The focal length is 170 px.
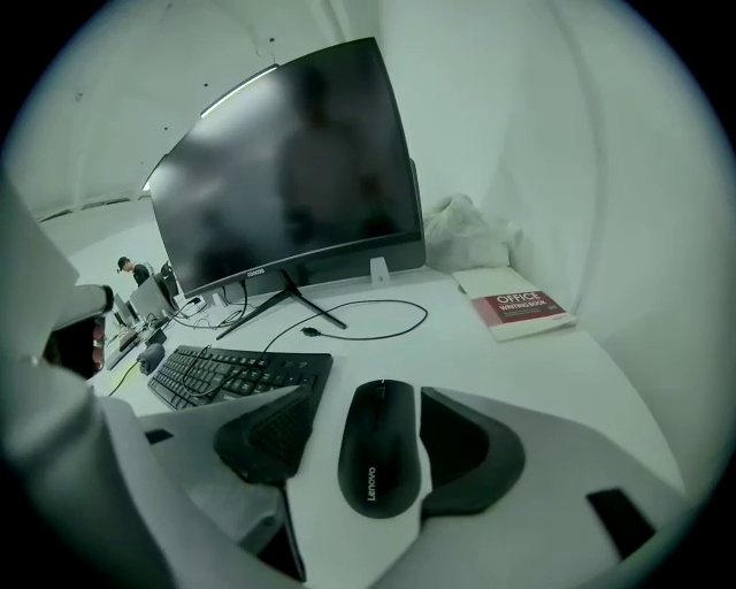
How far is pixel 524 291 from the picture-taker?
23.8 cm

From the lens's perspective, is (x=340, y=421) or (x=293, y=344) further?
(x=293, y=344)

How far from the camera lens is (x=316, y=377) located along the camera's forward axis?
178mm

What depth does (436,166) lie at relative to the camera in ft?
1.611

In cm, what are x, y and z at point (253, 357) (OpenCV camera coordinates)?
(-16.3, 8.5, 21.6)

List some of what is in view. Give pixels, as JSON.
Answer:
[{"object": "black Lenovo mouse", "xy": [377, 448]}]

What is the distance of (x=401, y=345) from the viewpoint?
0.221 m

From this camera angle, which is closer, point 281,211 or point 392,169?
point 392,169

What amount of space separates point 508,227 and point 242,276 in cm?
59.0

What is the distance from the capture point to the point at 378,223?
25.1 cm

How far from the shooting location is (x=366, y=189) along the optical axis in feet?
0.754

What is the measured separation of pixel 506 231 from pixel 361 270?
35.1 centimetres

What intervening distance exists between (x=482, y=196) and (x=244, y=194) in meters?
0.597

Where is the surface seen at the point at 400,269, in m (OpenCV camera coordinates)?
(0.077, -0.066, 0.399)

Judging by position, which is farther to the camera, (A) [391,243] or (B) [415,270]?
(B) [415,270]

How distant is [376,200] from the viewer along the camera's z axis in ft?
0.775

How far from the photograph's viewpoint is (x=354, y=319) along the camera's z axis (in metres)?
0.294

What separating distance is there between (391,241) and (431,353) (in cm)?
17.2
